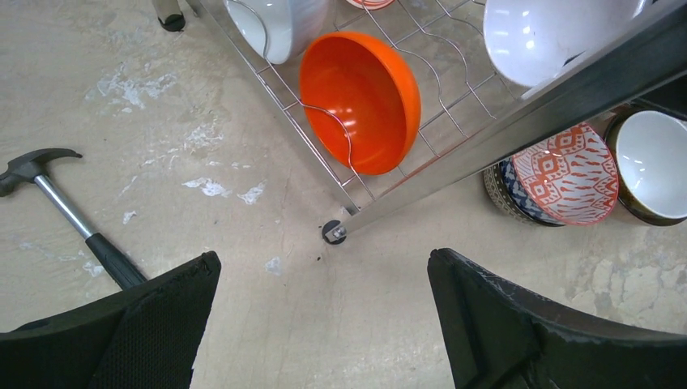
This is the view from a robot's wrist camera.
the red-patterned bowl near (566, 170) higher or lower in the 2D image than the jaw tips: higher
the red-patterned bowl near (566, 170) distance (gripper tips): 12.7 inches
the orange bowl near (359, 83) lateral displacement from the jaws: 0.6 inches right
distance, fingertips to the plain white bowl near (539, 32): 10.1 inches
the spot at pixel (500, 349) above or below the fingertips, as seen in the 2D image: below
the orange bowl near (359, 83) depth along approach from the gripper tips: 7.0 inches
